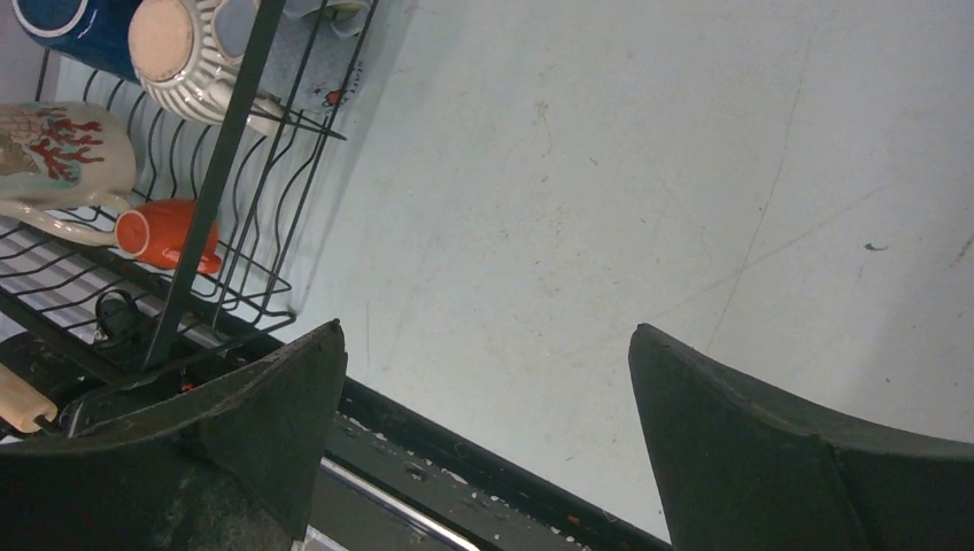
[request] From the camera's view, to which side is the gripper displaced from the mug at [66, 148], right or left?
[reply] right
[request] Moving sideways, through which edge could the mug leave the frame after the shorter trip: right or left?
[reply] left
